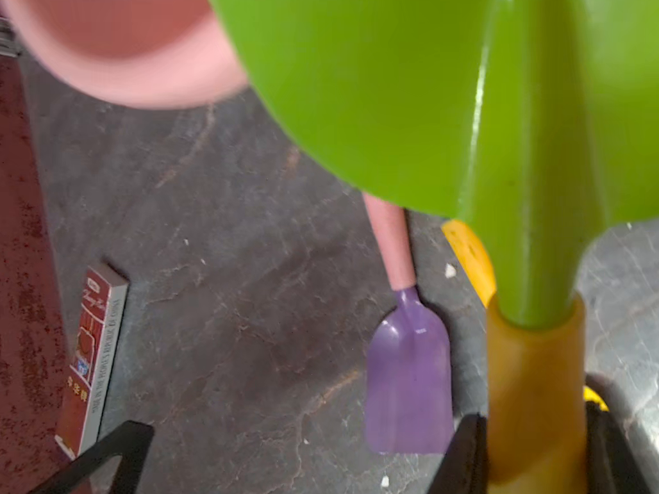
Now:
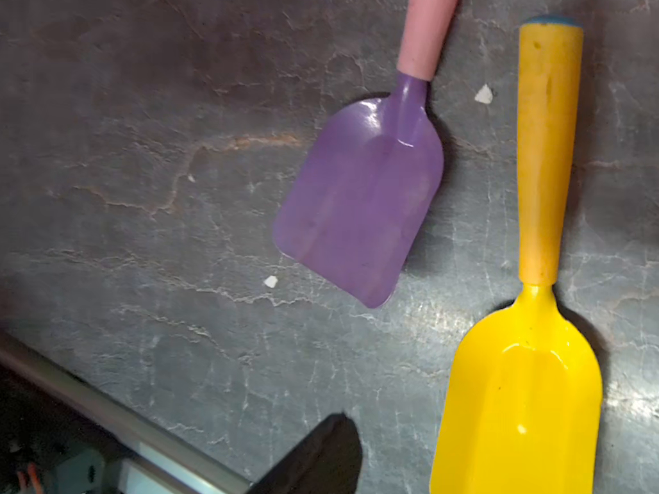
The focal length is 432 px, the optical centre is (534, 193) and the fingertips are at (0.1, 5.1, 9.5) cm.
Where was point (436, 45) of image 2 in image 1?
[408, 260]
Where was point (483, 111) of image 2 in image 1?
[455, 281]
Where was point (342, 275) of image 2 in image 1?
[422, 442]
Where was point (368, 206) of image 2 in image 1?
[418, 386]
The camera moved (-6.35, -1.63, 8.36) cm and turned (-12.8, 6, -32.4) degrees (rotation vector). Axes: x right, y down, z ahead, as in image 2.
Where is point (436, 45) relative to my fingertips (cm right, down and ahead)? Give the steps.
In image 1: (408, 260)
Lens distortion: small
Corrected for the turn = (408, 260) rotated by (12.8, -6, 32.4) degrees = (368, 74)
Shift in x = 368 - 436 = -68 px
Pixels from centre = 368 - 534 = -166 px
Depth = (focal length · move right - pixels from centre · move ahead) / shift = (432 · (-6.35) - (-166) · 8.36) / (-68) = (-2743.2 - (-1387.76)) / (-68) = -1355.44 / (-68) = 19.9 cm
Right of the camera ≈ -4.5 cm
Down from the camera ≈ -6.3 cm
Offset = (right, down, depth) - fingertips = (-4.5, -6.3, 19.9) - (0.1, 5.1, 9.5) = (-4.6, -11.4, 10.4) cm
Between the fingers? no
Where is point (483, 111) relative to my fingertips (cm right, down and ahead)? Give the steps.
In image 1: (455, 281)
Lens distortion: small
Corrected for the turn = (455, 281) rotated by (12.8, -6, 32.4) degrees = (401, 120)
Shift in x = 401 - 483 = -82 px
Pixels from centre = 401 - 534 = -133 px
Depth = (focal length · move right - pixels from centre · move ahead) / shift = (432 · (-6.35) - (-133) · 8.36) / (-82) = (-2743.2 - (-1111.88)) / (-82) = -1631.32 / (-82) = 19.9 cm
Right of the camera ≈ -2.3 cm
Down from the camera ≈ -3.5 cm
Offset = (right, down, depth) - fingertips = (-2.3, -3.5, 19.9) - (0.1, 5.1, 9.5) = (-2.4, -8.6, 10.4) cm
Between the fingers? no
